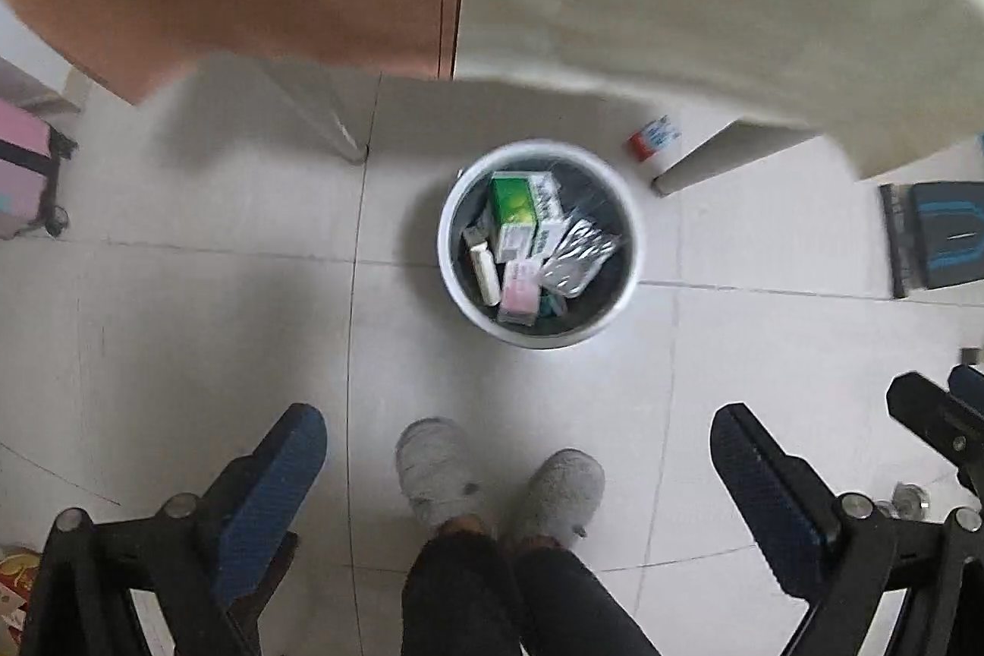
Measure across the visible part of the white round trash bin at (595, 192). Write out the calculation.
Actual size: about 24.2 cm
Edges: (437, 244), (642, 244)
Apparent size = 642 - 437 = 205 px
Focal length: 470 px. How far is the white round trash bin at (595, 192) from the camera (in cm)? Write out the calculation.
Depth = focal length * actual size / apparent size = 470 * 24.2 / 205 = 55.5 cm
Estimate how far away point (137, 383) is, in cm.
67.0
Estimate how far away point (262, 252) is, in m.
0.731
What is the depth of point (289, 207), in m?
0.743
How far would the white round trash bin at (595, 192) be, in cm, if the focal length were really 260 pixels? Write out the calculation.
Depth = focal length * actual size / apparent size = 260 * 24.2 / 205 = 30.7 cm
